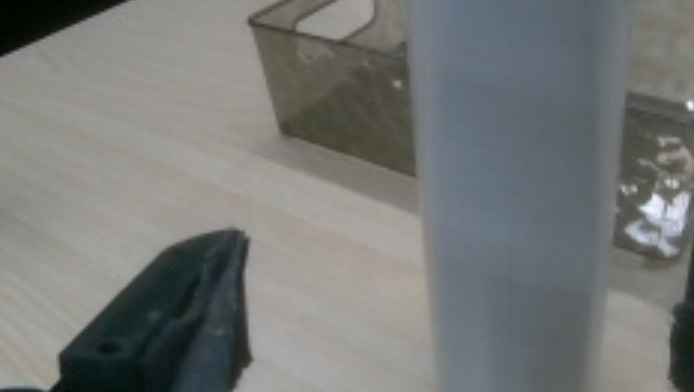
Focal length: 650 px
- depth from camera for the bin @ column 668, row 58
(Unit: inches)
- 15.2 in
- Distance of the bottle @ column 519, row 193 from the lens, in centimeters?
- 13.8 cm
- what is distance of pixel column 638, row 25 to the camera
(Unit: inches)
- 15.2 in
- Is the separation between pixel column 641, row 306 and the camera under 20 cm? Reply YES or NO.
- NO
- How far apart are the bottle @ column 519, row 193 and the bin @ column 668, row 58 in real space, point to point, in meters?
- 0.307 m
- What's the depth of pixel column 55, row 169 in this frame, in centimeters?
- 43.9 cm
